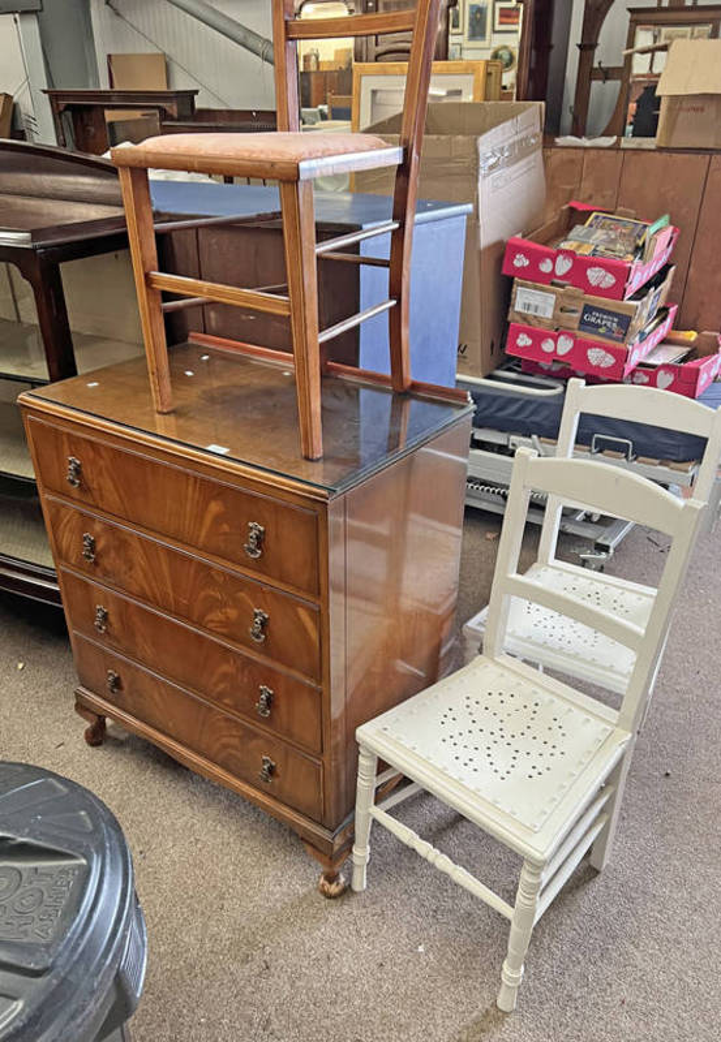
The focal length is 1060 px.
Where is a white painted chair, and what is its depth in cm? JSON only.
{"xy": [528, 715], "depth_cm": 185.3}
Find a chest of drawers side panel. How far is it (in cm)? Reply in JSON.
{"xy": [400, 581], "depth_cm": 189.5}
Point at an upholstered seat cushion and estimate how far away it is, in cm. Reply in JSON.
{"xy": [258, 154], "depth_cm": 156.8}
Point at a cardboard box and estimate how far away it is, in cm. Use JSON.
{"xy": [496, 196], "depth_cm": 298.6}
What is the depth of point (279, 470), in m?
1.692
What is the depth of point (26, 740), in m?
2.286
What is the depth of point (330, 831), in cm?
190.6
